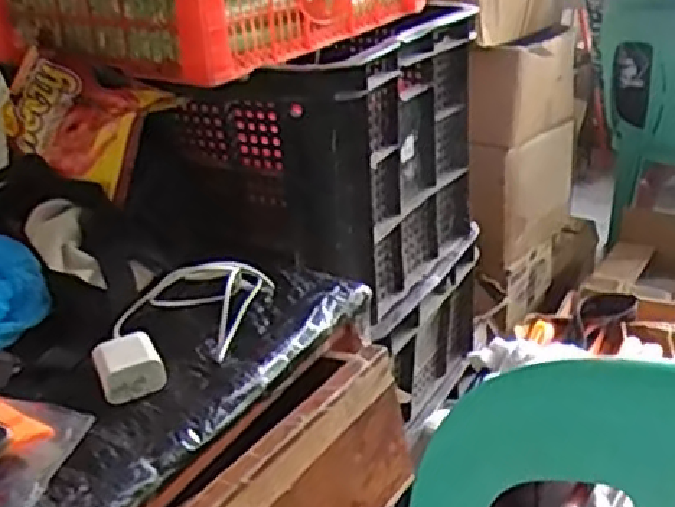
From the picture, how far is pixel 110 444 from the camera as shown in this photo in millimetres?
536

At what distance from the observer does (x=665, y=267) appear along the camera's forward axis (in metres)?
1.983

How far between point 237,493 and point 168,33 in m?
0.434

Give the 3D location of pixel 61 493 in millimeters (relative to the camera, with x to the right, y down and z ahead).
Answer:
(-167, 145, 502)

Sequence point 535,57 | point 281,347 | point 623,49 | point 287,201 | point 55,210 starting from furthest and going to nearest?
point 623,49, point 535,57, point 287,201, point 55,210, point 281,347

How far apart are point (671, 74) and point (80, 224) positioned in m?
1.622

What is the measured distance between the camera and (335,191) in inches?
30.83

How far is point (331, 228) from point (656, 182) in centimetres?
183.6

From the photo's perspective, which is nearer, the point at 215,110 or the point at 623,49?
the point at 215,110

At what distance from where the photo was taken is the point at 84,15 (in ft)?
2.718

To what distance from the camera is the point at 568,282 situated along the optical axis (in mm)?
1927

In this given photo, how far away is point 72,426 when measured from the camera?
52.9 centimetres

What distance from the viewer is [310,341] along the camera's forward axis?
655mm

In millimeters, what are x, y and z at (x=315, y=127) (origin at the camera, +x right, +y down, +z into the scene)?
(-21, -120, 767)

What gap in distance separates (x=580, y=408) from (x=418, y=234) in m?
0.409

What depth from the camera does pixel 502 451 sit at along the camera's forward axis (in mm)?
587

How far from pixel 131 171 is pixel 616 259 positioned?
1.483 meters

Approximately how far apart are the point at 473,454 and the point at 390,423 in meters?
0.099

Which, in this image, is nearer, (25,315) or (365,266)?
(25,315)

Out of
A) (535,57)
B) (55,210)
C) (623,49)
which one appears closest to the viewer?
(55,210)

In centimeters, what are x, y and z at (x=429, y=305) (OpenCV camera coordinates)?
(10.7, 6.0, 94.4)

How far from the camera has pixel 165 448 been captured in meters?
0.540
